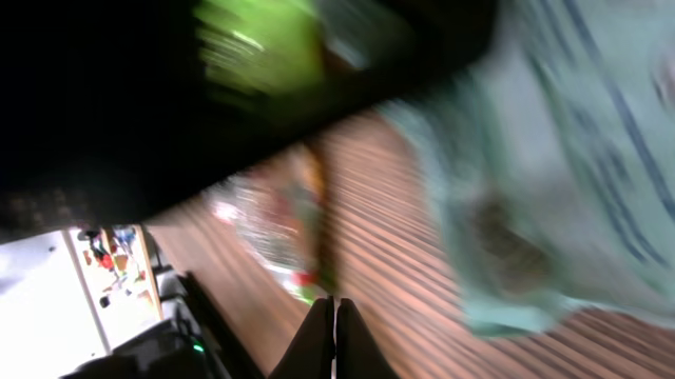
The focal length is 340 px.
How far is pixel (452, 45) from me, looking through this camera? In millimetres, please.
70 mm, roughly.
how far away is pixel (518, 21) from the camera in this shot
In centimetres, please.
That's 8.4 cm.
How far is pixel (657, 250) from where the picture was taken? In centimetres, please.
About 7.5 cm.
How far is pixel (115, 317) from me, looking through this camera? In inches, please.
80.1 in or so.
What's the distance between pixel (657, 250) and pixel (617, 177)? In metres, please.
About 0.018 m apart.
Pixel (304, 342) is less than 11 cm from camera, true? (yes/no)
Yes
